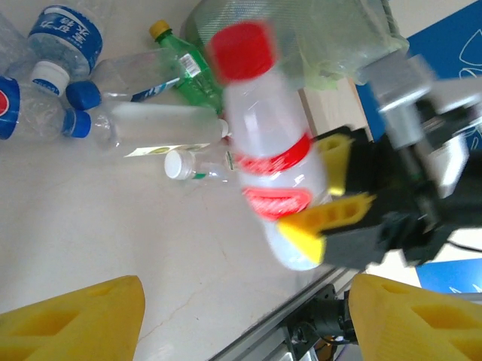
### Do we move right or left to line up with the blue-labelled bottle seen at (64, 30)? Tell me briefly.
Left!

### I wonder which is closer to the gripper fingertips, the red-capped bottle seen at (265, 154) or the green bottle seen at (188, 71). Tell me briefly.
The red-capped bottle, it's closer.

### Point the gripper at the blue-labelled bottle seen at (64, 30): going by the camera picture, up or down? Tell me briefly.
That's a move up.

